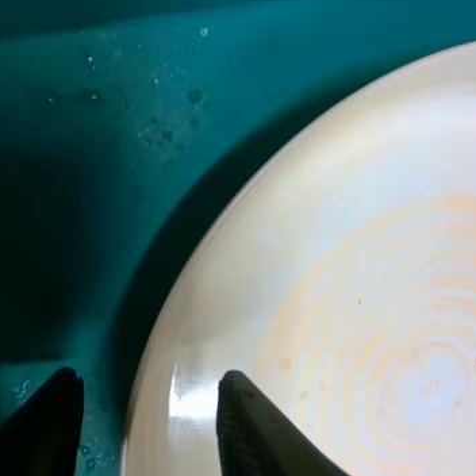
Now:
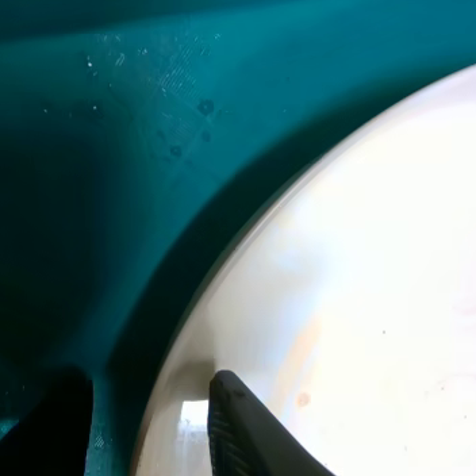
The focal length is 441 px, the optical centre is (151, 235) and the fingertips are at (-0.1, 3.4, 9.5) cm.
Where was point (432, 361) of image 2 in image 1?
[404, 331]
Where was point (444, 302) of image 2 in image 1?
[414, 275]
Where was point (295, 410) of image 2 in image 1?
[278, 375]
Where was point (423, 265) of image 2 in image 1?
[394, 240]
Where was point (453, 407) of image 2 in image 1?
[425, 375]
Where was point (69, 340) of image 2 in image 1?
[64, 324]
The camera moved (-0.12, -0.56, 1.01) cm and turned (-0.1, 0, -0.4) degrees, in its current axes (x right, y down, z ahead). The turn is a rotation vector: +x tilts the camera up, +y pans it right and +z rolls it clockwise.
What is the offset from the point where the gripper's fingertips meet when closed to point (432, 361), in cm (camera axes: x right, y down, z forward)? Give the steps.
Same point in image 1: (404, 331)
Lens distortion: small
With the camera's turn undone = (404, 331) rotated by (0.1, 0, 0.4) degrees = (403, 332)
Disparity in x = 403 − 432 = -29 px
Pixels from centre = 403 − 151 = 252 px
Depth = (focal length × move right − pixels from centre × move ahead) ÷ disparity = (441 × (-0.12) − 252 × 1.01) ÷ (-29) = (-52.92 − 254.52) ÷ (-29) = -307.44 ÷ (-29) = 10.6 cm
Right of the camera = (x − centre x) × depth ÷ focal length = (432 − 151) × 10.6 ÷ 441 = 6.8 cm
Down from the camera = (y − centre y) × depth ÷ focal length = (361 − 235) × 10.6 ÷ 441 = 3.0 cm
From the fingertips = (right, down, depth) − fingertips = (6.8, 3.0, 10.6) − (-0.1, 3.4, 9.5) = (6.9, -0.4, 1.1) cm
Between the fingers? no
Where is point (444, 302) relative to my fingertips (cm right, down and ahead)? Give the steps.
Same point in image 1: (414, 275)
Lens distortion: small
With the camera's turn undone = (414, 275) rotated by (0.1, 0, 0.4) degrees = (414, 276)
Disparity in x = 414 − 444 = -30 px
Pixels from centre = 414 − 151 = 263 px
Depth = (focal length × move right − pixels from centre × move ahead) ÷ disparity = (441 × (-0.12) − 263 × 1.01) ÷ (-30) = (-52.92 − 265.63) ÷ (-30) = -318.55 ÷ (-30) = 10.6 cm
Right of the camera = (x − centre x) × depth ÷ focal length = (444 − 151) × 10.6 ÷ 441 = 7.0 cm
Down from the camera = (y − centre y) × depth ÷ focal length = (302 − 235) × 10.6 ÷ 441 = 1.6 cm
From the fingertips = (right, down, depth) − fingertips = (7.0, 1.6, 10.6) − (-0.1, 3.4, 9.5) = (7.1, -1.8, 1.1) cm
Between the fingers? no
